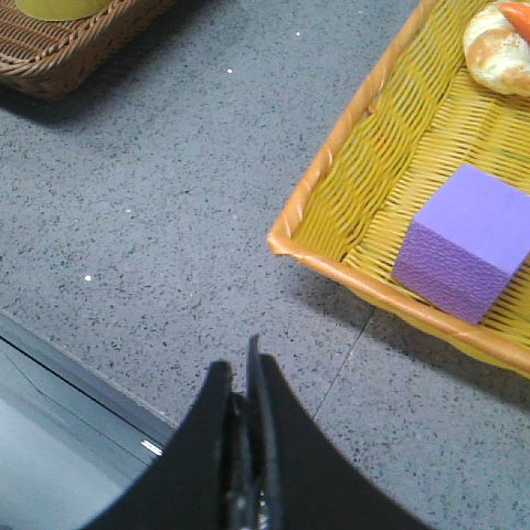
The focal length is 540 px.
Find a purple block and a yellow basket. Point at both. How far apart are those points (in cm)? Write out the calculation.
Purple block: pixel (472, 236), depth ~ 30.0 cm
Yellow basket: pixel (417, 120), depth ~ 42.6 cm
Offset across the image ~ 9.5 cm
Depth offset = 42.6 - 30.0 = 12.6 cm
Distance = sqrt(offset across the image**2 + depth offset**2) = sqrt(9.5**2 + 12.6**2) = 15.8 cm
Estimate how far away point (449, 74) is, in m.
0.46
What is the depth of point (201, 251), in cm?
38.5
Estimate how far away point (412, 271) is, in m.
0.33
